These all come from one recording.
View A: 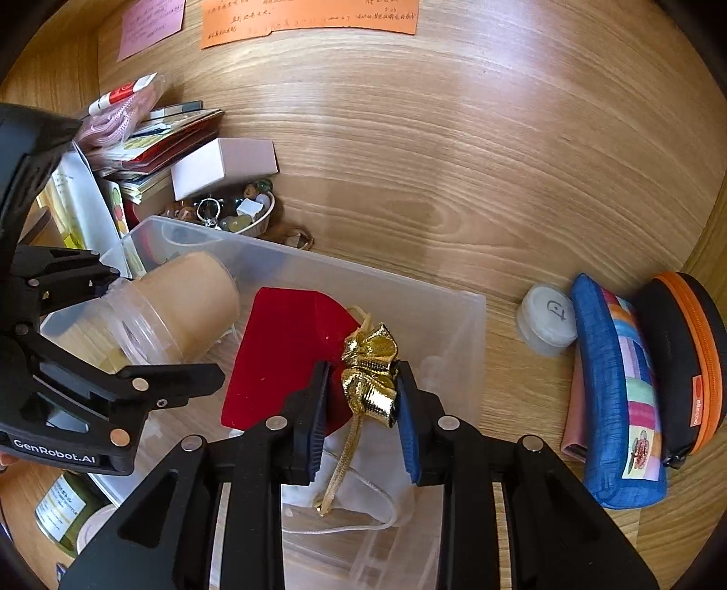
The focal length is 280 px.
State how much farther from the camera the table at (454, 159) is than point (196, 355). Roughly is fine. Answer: 58 mm
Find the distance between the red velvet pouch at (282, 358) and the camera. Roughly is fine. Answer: 121 mm
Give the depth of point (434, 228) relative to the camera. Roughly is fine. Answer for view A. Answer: 236 mm
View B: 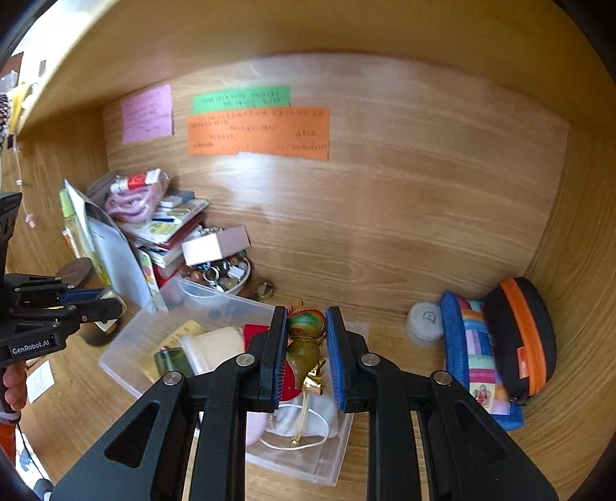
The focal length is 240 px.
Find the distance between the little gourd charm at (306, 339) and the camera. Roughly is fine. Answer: 112 mm
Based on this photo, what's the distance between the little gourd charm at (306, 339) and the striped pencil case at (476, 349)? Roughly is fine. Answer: 225 mm
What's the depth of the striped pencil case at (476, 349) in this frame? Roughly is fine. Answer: 204 mm
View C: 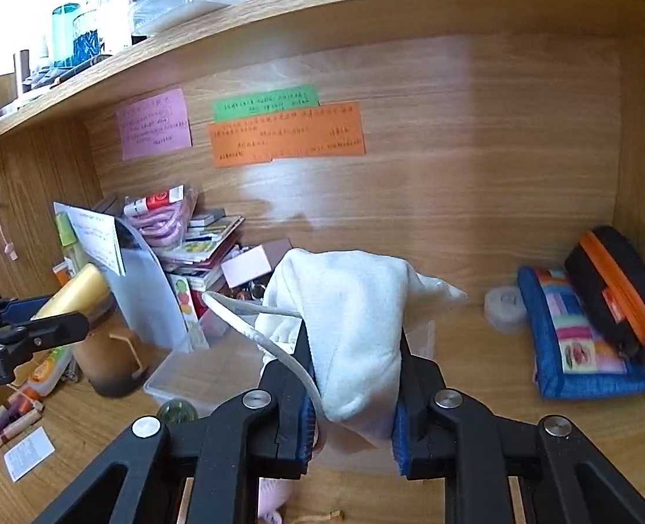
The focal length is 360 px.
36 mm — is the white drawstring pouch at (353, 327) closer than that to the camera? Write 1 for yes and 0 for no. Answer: 0
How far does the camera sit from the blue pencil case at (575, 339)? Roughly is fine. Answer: 273 mm
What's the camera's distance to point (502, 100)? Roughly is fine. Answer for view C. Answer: 332 mm
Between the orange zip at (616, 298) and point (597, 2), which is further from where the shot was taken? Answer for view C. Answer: the orange zip at (616, 298)
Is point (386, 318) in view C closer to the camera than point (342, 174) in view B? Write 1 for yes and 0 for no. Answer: 1
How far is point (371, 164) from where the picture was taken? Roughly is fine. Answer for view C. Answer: 414 mm
